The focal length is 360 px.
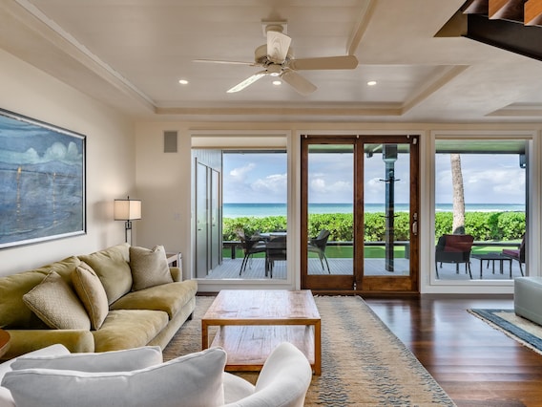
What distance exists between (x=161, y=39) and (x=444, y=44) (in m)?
2.15

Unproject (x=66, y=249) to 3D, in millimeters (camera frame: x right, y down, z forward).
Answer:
(-2008, 454, 3520)

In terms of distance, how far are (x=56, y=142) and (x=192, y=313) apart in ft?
7.36

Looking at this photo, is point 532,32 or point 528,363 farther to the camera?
point 528,363

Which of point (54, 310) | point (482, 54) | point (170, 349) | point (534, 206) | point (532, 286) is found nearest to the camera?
point (54, 310)

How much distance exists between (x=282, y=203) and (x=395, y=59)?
339cm

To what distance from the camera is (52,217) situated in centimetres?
322

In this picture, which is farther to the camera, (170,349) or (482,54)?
(170,349)

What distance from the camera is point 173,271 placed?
13.1 ft

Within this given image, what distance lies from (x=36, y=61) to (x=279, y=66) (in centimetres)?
199

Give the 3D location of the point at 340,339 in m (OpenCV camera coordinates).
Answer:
(0.67, 1.31, 3.41)

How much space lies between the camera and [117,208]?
14.3 ft

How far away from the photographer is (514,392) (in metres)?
2.52

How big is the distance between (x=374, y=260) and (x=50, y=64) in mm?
4599

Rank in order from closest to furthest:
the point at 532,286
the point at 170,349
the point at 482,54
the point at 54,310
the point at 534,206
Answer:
the point at 54,310
the point at 482,54
the point at 170,349
the point at 532,286
the point at 534,206

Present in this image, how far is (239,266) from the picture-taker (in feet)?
21.3

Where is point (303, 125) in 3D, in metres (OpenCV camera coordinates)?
(0.48, -1.14, 5.20)

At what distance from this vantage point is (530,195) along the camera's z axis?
5.18 metres

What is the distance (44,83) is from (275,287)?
12.1 ft

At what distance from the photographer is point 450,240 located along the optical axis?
210 inches

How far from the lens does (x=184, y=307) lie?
11.8 ft

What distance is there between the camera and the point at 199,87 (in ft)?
13.3

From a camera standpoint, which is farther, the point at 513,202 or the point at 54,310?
the point at 513,202
